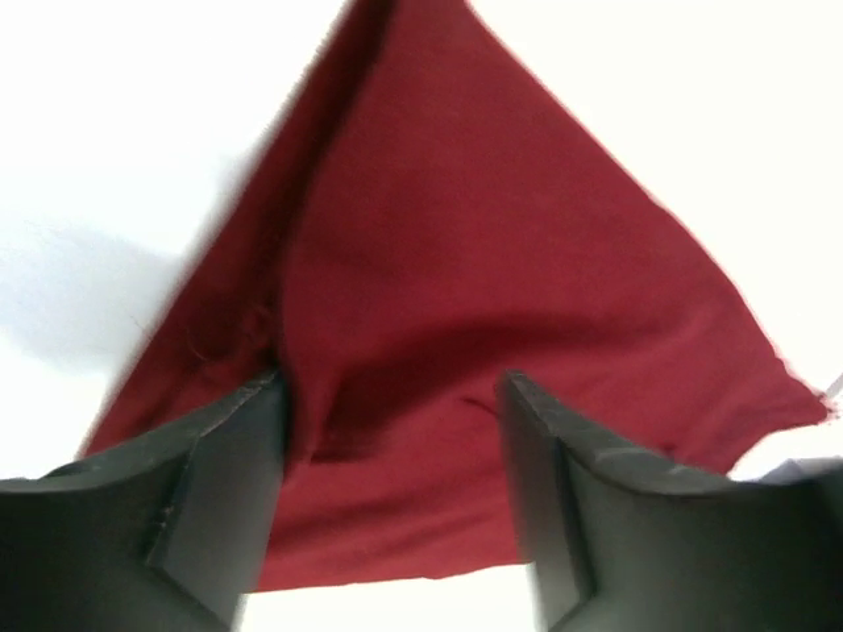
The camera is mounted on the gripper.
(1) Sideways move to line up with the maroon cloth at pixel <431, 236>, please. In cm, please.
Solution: right: 1.1
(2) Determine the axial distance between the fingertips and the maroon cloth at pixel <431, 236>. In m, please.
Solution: 0.037
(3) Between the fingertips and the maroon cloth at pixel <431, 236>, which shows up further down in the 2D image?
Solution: the fingertips
